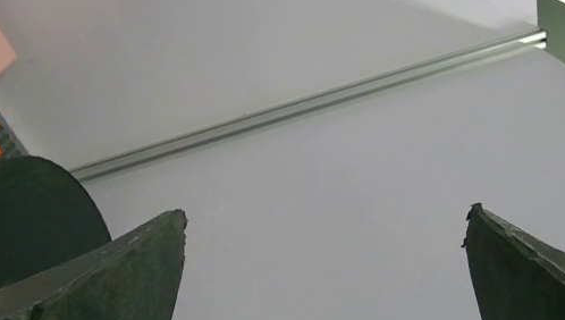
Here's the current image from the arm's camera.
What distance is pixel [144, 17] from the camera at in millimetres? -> 818
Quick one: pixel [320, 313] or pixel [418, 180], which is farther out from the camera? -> pixel [418, 180]
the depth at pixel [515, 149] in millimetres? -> 638
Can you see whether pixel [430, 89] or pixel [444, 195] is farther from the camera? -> pixel [430, 89]
